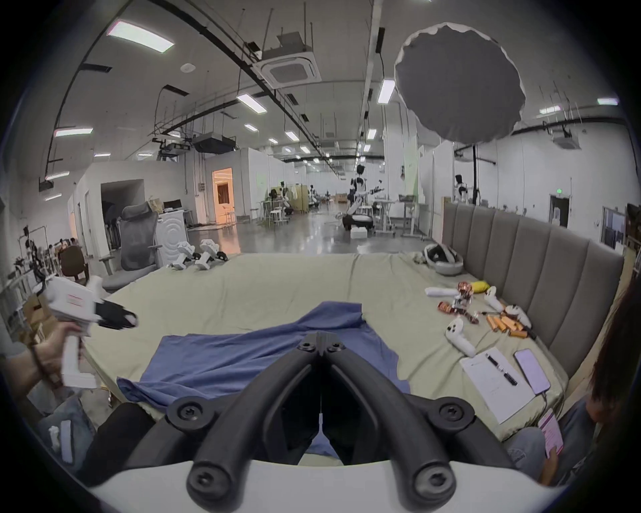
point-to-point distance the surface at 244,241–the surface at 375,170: 5.63 m.
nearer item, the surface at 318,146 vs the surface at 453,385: The surface at 453,385.
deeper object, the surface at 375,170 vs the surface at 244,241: The surface at 375,170.
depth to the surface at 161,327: 0.48 m.
